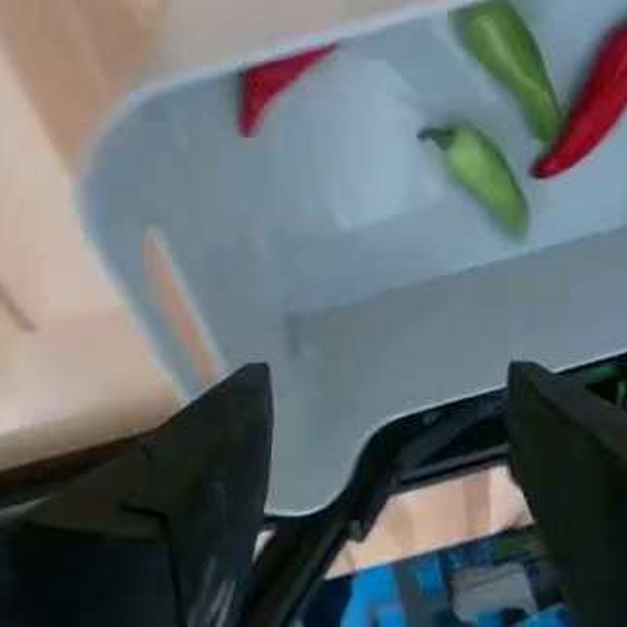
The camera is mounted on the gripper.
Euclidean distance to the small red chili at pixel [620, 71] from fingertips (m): 0.136
